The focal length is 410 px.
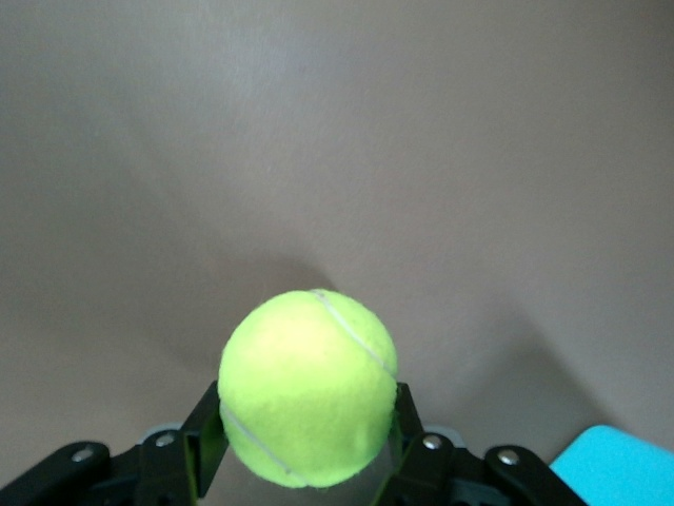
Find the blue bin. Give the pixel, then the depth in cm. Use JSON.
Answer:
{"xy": [620, 464], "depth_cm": 16.5}

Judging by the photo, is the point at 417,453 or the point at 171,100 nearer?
the point at 417,453

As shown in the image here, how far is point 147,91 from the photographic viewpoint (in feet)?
0.570

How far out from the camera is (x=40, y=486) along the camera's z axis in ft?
0.313

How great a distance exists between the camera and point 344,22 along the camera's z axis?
180mm

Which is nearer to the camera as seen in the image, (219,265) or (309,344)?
(309,344)

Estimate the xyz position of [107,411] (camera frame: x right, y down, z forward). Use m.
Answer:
(-0.099, 0.067, 0.172)

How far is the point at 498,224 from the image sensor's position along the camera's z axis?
185mm

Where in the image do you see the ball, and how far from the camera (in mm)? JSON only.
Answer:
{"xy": [309, 388], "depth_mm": 126}

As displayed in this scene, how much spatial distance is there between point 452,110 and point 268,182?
89 millimetres

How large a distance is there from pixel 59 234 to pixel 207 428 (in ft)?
0.357

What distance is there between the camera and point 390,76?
18.2cm

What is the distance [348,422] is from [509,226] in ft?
0.379

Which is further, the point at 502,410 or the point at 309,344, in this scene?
the point at 502,410

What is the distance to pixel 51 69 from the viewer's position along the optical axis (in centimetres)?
17.1

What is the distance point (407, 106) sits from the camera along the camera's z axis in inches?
7.18

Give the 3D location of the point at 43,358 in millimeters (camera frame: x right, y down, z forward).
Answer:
(-125, 44, 170)

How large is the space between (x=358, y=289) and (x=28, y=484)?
124 mm

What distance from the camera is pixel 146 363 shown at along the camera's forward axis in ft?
0.569
